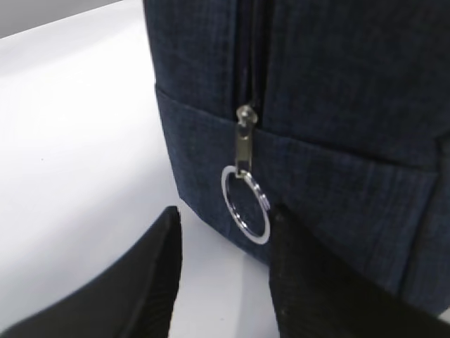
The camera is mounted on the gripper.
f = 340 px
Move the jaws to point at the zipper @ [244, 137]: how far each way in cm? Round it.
right: 1, up: 3
